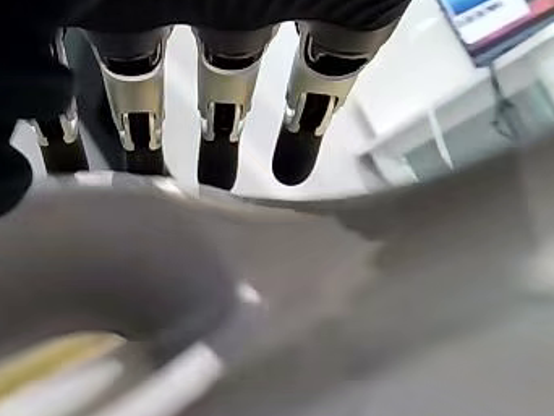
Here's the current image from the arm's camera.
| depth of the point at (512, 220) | 0.128 m |
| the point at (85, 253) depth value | 0.123 m |
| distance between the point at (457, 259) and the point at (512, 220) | 0.014 m |
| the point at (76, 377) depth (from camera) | 0.112 m |
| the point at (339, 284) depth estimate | 0.131 m |
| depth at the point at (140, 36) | 0.113 m |
